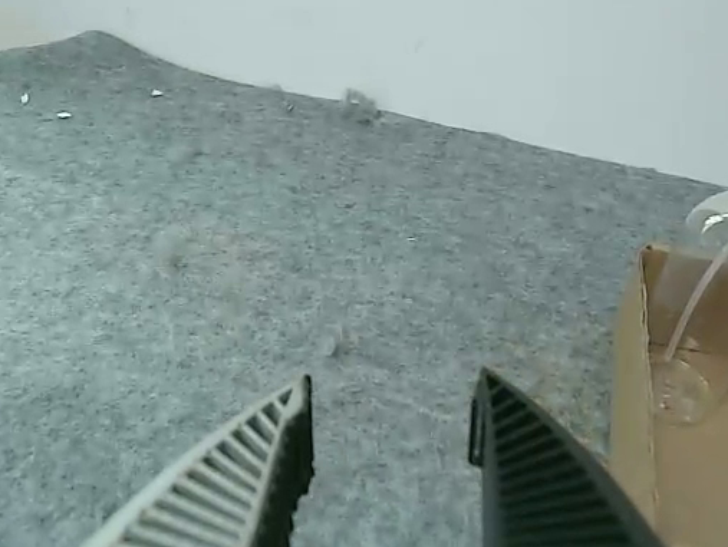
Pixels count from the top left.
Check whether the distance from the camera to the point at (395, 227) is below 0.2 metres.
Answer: No
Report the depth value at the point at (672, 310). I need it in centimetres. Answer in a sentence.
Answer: The point at (672, 310) lies at roughly 28.5 centimetres from the camera.
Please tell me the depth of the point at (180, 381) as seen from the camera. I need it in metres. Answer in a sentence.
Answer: The point at (180, 381) has a depth from the camera of 0.291 metres.
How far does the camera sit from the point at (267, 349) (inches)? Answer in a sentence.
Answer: The point at (267, 349) sits 12.2 inches from the camera.
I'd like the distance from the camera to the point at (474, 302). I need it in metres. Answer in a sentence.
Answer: The distance between the lens and the point at (474, 302) is 0.345 metres.
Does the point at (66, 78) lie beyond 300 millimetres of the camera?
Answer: Yes
